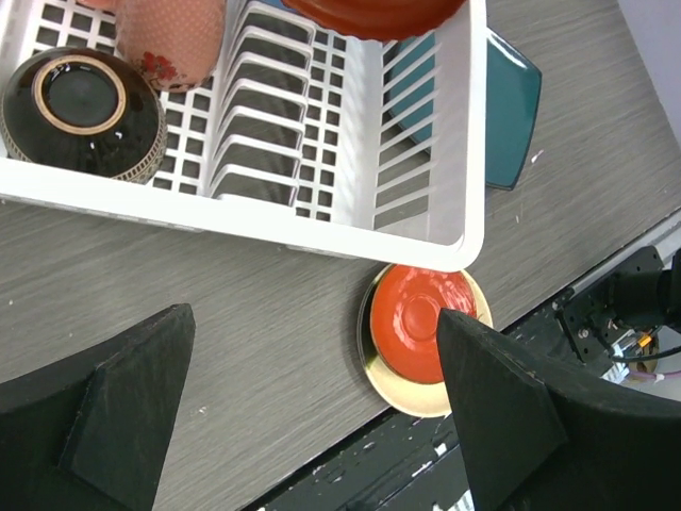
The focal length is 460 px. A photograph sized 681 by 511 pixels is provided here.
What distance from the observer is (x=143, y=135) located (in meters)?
0.32

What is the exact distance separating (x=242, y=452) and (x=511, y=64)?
488 mm

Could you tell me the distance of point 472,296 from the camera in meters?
0.46

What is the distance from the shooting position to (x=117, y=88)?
29.6 cm

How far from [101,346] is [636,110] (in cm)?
76.1

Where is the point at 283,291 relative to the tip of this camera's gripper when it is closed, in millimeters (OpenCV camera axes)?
(-41, 12, 251)

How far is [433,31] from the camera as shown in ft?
1.24

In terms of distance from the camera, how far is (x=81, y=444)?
78 millimetres

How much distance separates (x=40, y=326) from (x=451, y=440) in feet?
1.22

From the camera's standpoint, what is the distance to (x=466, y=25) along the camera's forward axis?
34.6 centimetres

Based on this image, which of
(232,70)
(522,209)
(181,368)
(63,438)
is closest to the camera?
(63,438)

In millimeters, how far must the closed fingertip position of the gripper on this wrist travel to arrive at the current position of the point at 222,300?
245

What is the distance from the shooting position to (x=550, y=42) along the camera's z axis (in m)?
0.60

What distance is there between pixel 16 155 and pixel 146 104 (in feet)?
0.31

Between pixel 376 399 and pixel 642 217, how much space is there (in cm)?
46.1

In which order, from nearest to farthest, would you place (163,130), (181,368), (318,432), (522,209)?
(181,368) < (163,130) < (318,432) < (522,209)

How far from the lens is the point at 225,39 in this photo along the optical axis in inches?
15.54

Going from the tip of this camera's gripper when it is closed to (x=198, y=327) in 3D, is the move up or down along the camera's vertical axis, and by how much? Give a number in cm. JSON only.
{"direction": "down", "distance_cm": 3.9}

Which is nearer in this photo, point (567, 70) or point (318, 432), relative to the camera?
point (318, 432)

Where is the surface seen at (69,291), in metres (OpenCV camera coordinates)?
(-0.201, 0.026, 0.330)

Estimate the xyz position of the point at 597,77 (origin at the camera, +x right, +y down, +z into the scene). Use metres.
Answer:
(0.346, -0.241, 0.632)

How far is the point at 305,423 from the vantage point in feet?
1.28

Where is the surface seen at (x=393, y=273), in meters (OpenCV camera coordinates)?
(0.047, 0.016, 0.423)

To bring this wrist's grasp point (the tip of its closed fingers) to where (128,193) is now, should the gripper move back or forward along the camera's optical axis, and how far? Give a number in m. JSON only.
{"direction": "forward", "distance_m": 0.071}

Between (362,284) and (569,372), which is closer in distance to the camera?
(569,372)

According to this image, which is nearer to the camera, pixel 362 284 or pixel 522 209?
pixel 362 284

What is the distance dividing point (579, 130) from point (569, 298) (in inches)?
8.71
